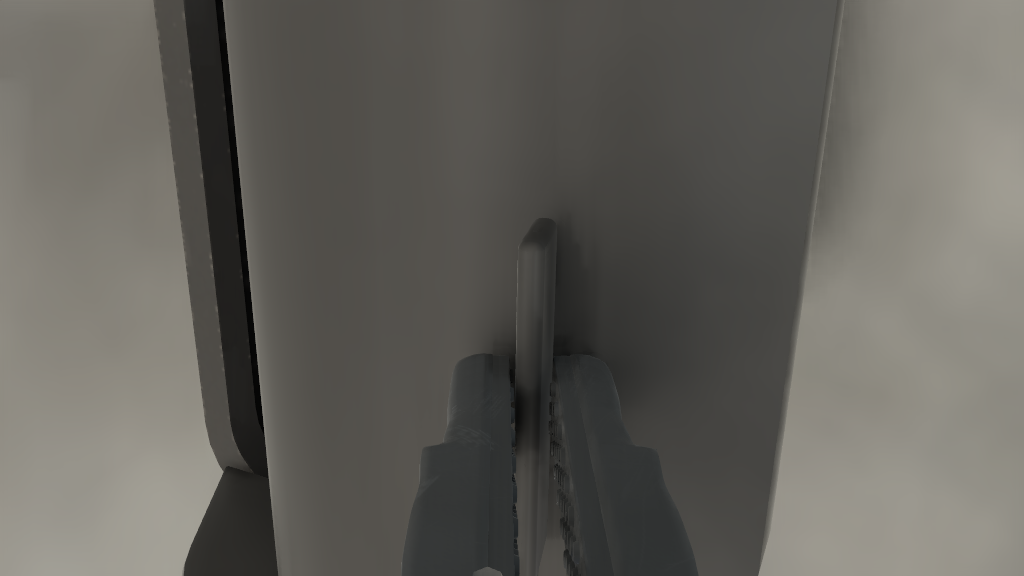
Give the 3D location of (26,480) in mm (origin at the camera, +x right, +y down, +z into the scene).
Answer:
(-268, 106, 451)

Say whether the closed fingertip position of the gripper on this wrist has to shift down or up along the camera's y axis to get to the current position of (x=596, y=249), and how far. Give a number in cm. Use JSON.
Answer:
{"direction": "up", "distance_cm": 2.9}

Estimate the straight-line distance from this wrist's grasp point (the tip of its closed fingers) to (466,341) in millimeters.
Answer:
18

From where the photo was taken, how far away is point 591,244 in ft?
0.528

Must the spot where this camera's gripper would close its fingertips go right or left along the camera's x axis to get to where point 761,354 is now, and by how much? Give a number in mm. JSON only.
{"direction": "right", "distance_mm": 47}

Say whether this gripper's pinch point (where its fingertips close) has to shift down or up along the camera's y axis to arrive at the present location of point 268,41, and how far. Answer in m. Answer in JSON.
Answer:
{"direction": "up", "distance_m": 0.076}

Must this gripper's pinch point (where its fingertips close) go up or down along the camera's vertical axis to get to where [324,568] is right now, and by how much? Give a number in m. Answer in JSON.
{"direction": "down", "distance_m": 0.054}

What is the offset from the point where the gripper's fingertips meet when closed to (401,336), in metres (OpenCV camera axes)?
(-0.028, -0.011, 0.012)

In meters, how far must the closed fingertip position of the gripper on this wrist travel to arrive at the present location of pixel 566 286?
0.023

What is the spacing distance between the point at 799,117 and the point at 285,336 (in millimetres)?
131

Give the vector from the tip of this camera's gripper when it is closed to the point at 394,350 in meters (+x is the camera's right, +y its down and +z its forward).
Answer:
(-0.030, -0.007, 0.014)

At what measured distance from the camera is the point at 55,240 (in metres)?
0.428

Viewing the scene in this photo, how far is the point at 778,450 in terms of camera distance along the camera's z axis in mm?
290

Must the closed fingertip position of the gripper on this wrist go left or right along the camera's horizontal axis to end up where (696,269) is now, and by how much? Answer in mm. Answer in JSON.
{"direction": "right", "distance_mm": 32}

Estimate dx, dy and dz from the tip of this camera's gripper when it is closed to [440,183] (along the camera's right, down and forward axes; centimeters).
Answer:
(-1.8, -4.2, -0.3)

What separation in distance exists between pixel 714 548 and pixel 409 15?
0.130 m

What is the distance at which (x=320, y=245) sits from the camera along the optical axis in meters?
0.185

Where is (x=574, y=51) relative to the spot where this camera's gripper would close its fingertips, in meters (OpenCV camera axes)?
(0.008, -0.064, -0.018)

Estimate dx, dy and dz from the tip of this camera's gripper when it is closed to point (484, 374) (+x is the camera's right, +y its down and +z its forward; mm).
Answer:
(-9, -5, -14)

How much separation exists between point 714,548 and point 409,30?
12.8 centimetres
